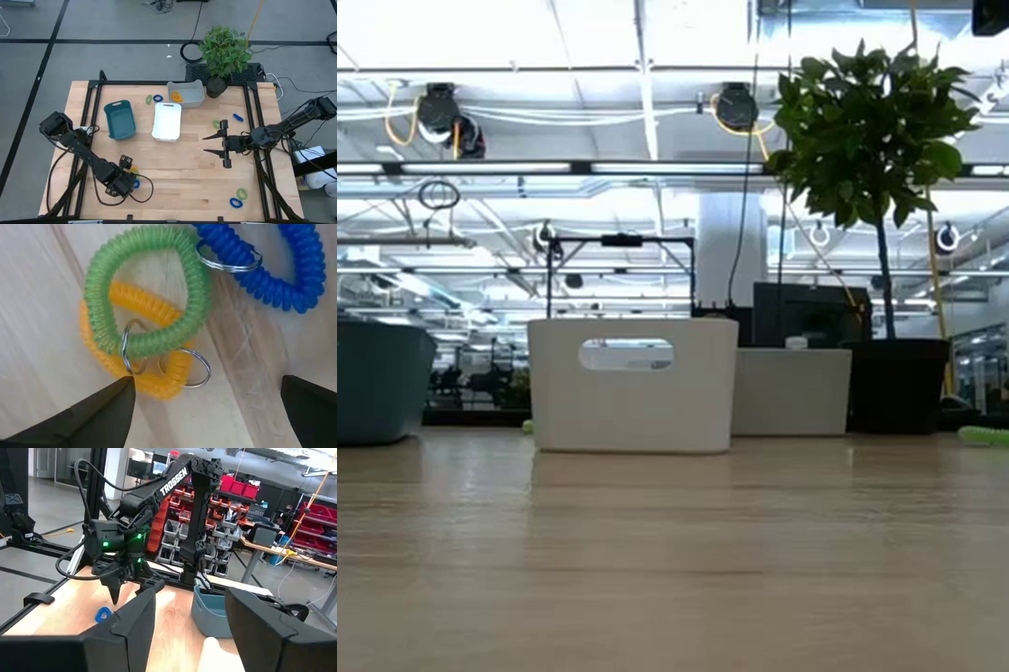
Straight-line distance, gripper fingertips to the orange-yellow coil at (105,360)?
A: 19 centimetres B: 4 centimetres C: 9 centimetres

B

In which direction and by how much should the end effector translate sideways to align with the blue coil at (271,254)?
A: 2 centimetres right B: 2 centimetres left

A

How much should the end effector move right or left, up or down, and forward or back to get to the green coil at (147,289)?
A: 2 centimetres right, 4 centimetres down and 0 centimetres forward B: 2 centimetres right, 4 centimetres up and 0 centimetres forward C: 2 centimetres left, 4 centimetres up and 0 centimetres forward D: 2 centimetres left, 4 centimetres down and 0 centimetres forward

C

